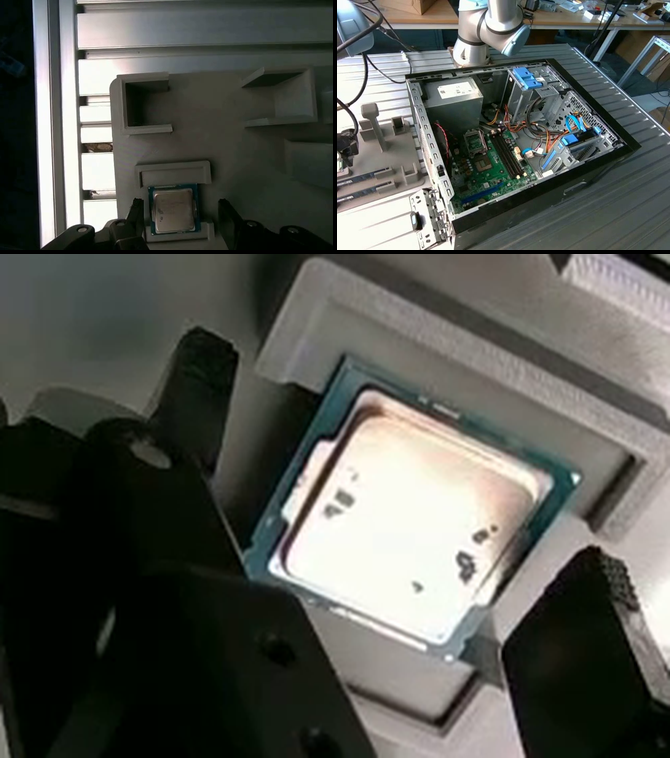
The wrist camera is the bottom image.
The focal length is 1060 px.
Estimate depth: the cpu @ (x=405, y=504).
5.9 inches
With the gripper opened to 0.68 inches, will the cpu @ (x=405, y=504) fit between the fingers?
no
